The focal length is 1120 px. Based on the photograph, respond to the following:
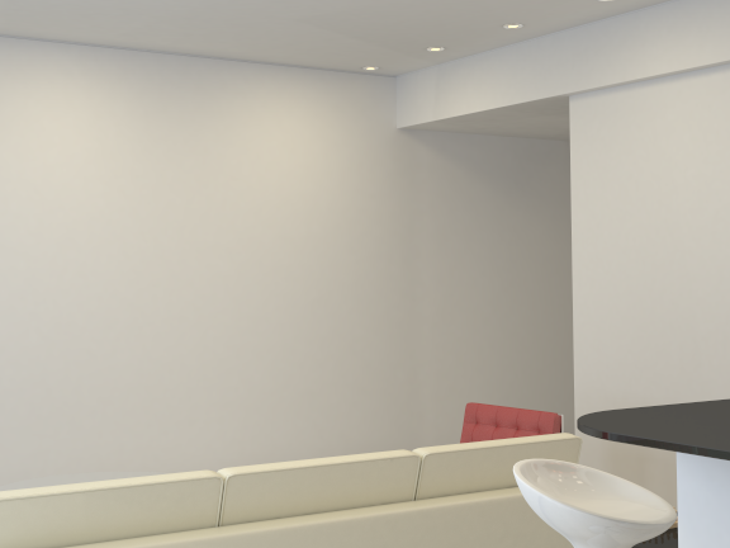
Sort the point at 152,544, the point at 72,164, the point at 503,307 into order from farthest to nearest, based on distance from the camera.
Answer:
the point at 503,307, the point at 72,164, the point at 152,544

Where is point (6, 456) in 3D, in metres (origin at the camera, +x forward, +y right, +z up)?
(7.45, -2.38, -1.21)

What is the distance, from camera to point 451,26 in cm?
735

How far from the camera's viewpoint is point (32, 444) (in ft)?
24.7

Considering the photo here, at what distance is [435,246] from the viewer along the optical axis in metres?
9.39

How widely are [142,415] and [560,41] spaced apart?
3.90 m

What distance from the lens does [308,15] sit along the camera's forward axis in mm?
7004

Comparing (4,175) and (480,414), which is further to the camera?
(4,175)

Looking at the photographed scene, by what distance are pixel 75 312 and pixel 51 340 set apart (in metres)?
0.25

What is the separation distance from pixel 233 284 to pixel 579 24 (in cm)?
311

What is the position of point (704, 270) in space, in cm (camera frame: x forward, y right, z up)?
(668, 199, 2)

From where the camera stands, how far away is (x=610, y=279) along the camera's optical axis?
731cm

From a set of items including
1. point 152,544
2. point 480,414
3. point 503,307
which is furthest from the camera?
point 503,307

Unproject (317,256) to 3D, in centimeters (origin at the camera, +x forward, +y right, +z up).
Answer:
(876, -37, 14)

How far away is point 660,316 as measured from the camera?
22.8ft

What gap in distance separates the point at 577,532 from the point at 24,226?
5410 millimetres

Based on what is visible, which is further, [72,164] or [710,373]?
[72,164]

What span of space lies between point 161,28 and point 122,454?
297cm

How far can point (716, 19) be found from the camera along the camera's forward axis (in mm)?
6466

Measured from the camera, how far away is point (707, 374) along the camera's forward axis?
6.67 meters

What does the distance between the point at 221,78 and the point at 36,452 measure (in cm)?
300

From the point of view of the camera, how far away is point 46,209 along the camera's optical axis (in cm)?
759

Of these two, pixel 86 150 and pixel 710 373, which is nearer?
pixel 710 373
